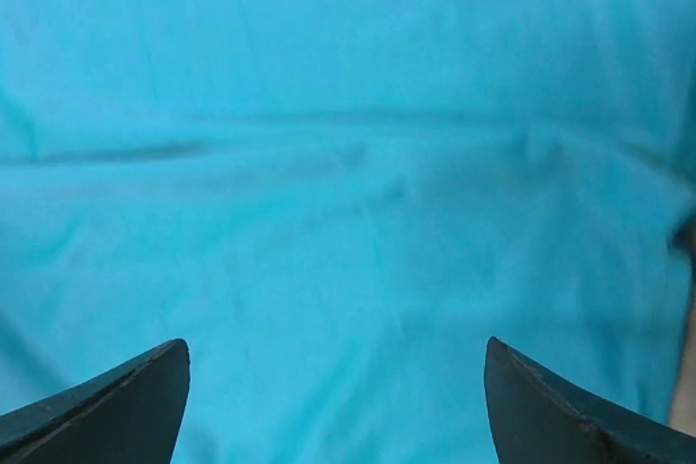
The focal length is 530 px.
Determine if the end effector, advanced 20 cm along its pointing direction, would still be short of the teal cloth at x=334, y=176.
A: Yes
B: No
B
